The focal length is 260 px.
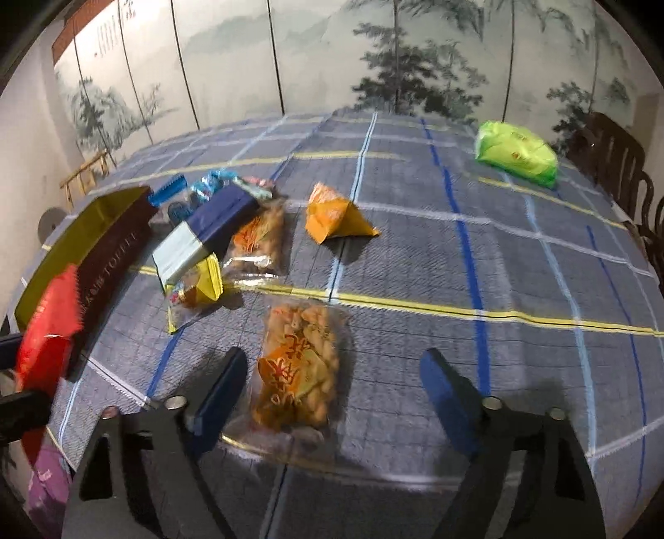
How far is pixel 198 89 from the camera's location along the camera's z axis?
2.811 ft

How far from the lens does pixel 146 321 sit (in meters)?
0.169

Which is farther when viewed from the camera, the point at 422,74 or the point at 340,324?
the point at 422,74

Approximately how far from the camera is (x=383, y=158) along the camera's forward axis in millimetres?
310

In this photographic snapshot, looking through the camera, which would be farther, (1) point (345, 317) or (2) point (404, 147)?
(2) point (404, 147)

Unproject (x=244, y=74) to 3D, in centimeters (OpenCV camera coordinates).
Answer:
(-39.0, -91.6, 80.1)

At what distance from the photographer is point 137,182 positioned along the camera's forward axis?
1.243ft

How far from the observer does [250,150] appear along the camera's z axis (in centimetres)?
37.3

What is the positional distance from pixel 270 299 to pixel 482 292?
0.155 metres

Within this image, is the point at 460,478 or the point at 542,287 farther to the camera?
the point at 542,287

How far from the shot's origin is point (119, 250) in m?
0.194

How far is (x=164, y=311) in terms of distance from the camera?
0.174m

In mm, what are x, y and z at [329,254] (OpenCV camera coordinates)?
(-3, -21, 200)

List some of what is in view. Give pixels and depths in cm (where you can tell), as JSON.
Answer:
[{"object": "tin", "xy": [112, 249]}, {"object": "green pack", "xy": [515, 156], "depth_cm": 26.5}]

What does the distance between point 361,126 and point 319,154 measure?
0.504 feet

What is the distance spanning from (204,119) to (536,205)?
140.0 centimetres

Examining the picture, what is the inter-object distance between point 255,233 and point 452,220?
177 mm

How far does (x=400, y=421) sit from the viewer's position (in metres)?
0.119
